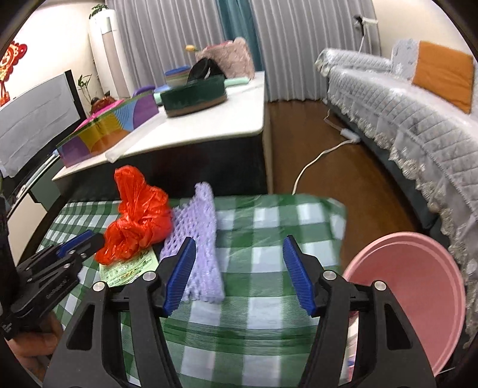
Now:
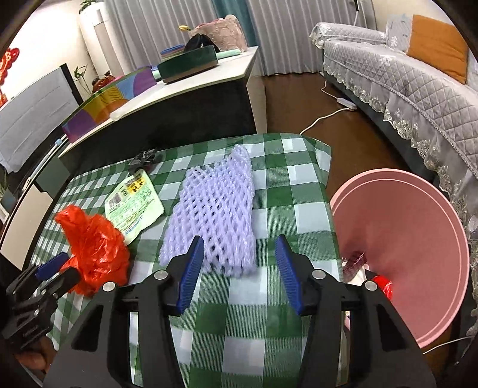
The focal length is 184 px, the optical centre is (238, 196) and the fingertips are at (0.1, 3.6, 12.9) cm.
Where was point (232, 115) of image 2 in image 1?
[242, 169]
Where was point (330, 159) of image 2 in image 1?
[344, 223]
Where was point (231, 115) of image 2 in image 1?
[241, 169]
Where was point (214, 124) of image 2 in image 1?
[221, 176]
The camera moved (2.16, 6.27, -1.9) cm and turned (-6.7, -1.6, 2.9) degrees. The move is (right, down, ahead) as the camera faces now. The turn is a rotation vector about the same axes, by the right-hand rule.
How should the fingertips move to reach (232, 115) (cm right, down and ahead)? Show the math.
Match in image 1: (242, 169)
Lens distortion: too large to triangulate
Estimated depth ≈ 25.8 cm
Right of the camera ≈ -0.9 cm
Down from the camera ≈ -12.1 cm
Offset = (right, down, depth) − fingertips = (-0.9, -12.1, 25.8) − (0.1, 3.6, 12.9) = (-1.0, -15.7, 12.9) cm
Between the fingers? no
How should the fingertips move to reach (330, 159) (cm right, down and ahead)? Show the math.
Match in image 1: (344, 223)
Lens distortion: too large to triangulate
Estimated depth ≈ 25.3 cm
Right of the camera ≈ 14.0 cm
Down from the camera ≈ -5.6 cm
Offset = (right, down, depth) − fingertips = (14.0, -5.6, 25.3) − (0.1, 3.6, 12.9) = (13.9, -9.2, 12.4) cm
Between the fingers? no
